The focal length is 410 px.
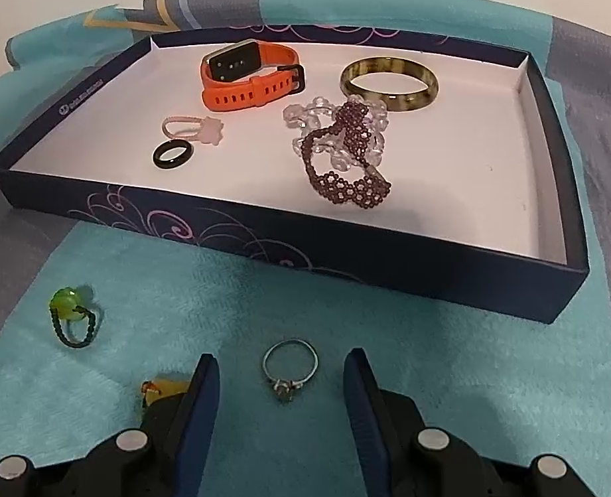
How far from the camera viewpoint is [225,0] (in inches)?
13.00

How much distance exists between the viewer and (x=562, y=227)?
135 millimetres

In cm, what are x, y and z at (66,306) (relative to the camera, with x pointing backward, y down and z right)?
(-14.2, 2.3, -9.5)

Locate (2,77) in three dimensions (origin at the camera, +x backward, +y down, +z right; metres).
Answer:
(-0.422, -0.251, -0.425)

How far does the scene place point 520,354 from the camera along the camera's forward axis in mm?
124

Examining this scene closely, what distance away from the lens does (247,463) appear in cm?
10.9

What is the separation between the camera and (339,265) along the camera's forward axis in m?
0.144

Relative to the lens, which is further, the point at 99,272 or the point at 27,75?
the point at 27,75

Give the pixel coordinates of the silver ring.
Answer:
[284,390]

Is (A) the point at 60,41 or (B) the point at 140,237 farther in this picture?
(A) the point at 60,41

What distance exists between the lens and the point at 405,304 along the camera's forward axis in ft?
0.465

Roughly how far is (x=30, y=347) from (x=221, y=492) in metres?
0.104

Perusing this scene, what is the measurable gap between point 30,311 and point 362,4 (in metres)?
0.326

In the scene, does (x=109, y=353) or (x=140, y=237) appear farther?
(x=140, y=237)

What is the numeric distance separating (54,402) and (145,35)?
16.01 inches

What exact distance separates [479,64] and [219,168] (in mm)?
184

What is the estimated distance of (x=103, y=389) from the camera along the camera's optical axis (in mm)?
127

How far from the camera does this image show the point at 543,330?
128mm
